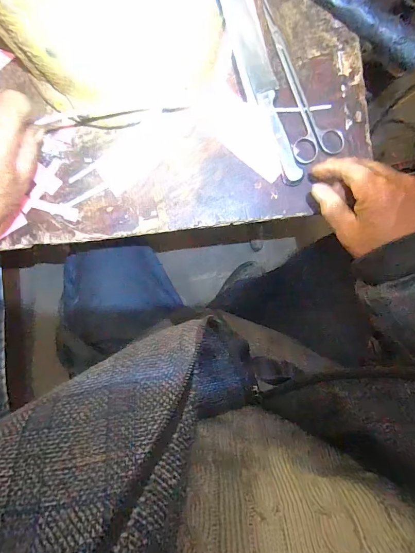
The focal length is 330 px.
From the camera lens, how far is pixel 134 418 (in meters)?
0.154

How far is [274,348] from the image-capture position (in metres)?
0.354

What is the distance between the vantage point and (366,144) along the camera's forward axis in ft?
1.356

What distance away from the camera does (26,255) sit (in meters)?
1.007

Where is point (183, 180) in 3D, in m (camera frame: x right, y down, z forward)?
(-0.031, -0.121, 0.412)

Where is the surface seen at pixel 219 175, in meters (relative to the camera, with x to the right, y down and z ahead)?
(0.015, -0.128, 0.412)

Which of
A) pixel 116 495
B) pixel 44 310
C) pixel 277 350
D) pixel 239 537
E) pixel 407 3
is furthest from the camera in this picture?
pixel 44 310

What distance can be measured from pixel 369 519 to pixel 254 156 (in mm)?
364

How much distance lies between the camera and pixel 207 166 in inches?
16.26

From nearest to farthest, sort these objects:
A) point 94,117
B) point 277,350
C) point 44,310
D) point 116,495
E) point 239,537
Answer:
point 116,495, point 239,537, point 277,350, point 94,117, point 44,310

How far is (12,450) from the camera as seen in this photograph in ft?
0.492

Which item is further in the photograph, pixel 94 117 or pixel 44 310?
pixel 44 310

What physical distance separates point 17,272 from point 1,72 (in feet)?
2.345

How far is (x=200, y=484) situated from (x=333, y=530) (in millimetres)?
75

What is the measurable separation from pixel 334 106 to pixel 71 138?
13.06 inches

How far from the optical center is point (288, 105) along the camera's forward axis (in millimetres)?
397

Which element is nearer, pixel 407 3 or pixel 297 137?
pixel 297 137

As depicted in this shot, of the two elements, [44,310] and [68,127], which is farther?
[44,310]

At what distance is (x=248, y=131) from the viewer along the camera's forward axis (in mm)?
406

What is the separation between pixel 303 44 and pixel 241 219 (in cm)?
23.3

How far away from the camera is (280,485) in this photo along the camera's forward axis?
204 mm

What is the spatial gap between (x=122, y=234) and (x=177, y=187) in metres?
0.092

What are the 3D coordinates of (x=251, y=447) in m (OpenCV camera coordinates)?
(0.031, 0.122, 0.237)
